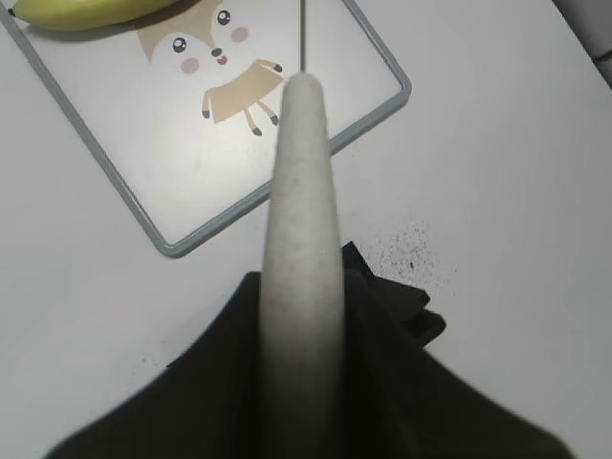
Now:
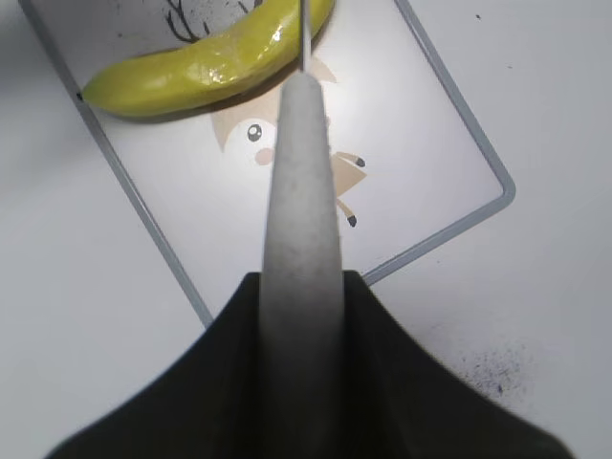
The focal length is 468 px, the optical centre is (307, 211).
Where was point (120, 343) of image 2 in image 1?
[54, 251]
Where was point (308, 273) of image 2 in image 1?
moved
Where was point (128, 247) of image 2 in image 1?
[60, 157]
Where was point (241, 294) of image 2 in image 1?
on the gripper
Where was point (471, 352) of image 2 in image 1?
[385, 234]
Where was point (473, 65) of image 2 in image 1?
out of view
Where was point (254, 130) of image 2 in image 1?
[179, 43]
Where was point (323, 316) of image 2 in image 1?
moved
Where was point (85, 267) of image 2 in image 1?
[17, 178]
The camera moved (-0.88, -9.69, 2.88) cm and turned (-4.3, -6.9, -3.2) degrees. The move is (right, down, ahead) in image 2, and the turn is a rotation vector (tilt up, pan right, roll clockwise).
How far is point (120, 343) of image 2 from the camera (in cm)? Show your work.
Same point in image 1: (54, 251)
Lens distortion: small
With the camera's turn undone = (54, 251) rotated by (4.3, 6.9, 3.2) degrees = (122, 203)
Disparity in y = 203 − 343 = -140 px
Pixels from centre = 203 − 211 = -8 px
Depth = (focal length × move down − pixels from centre × move ahead) / disparity = (468 × (-9.69) − (-8) × 2.88) / (-140) = (-4534.92 − (-23.04)) / (-140) = -4511.88 / (-140) = 32.2 cm
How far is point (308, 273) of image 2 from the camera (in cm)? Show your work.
Same point in image 1: it moved, so can't triangulate
Depth ≈ 9.3 cm
